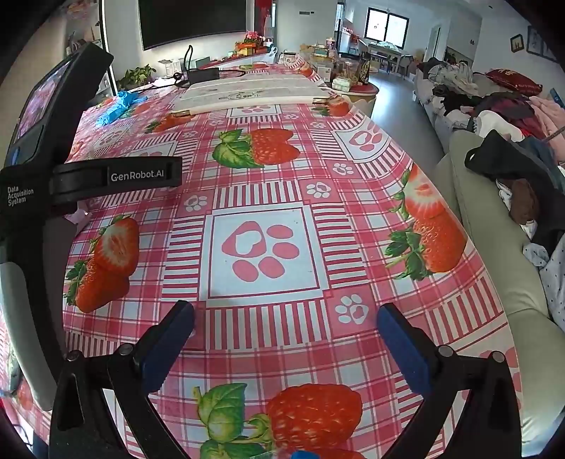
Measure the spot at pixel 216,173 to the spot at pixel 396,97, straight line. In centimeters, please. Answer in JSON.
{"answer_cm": 298.4}

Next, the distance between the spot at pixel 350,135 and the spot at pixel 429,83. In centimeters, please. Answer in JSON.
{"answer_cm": 266.5}

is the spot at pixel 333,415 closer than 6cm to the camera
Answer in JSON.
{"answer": false}

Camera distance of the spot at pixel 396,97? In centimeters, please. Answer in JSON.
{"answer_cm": 206.1}

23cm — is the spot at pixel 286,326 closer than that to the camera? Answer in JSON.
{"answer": true}

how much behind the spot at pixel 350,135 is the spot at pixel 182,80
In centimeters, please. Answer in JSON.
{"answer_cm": 17.2}

